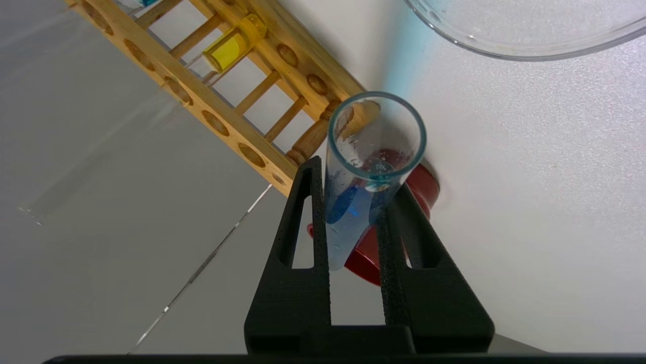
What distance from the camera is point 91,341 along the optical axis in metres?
0.343

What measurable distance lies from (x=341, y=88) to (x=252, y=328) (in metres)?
0.187

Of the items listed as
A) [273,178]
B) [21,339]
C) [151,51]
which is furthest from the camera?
[21,339]

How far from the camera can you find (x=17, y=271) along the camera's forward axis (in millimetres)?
326

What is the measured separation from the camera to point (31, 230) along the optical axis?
332mm

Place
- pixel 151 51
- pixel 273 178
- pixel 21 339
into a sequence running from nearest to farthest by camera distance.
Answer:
pixel 151 51 → pixel 273 178 → pixel 21 339

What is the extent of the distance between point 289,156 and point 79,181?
0.910 feet

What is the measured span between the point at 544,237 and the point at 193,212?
35.4 centimetres

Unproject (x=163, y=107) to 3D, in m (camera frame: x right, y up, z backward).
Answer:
(-0.188, 0.086, -0.389)

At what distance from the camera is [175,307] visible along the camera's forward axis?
376 mm

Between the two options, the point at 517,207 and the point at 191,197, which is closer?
the point at 517,207

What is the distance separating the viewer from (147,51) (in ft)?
0.604

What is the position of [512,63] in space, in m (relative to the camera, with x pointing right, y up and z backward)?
(0.091, 0.055, -0.153)

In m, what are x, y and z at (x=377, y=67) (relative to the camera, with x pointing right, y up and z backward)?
(0.037, 0.072, -0.209)

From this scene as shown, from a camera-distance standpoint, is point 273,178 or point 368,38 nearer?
point 368,38

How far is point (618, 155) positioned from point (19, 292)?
494 mm

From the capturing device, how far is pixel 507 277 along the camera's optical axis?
0.324m

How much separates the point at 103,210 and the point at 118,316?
11.8 cm

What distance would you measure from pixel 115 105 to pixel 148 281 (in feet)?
0.672

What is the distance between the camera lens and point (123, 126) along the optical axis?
372mm

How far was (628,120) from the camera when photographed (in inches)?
5.56

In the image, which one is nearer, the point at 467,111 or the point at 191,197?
the point at 467,111

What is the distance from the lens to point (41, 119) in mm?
343
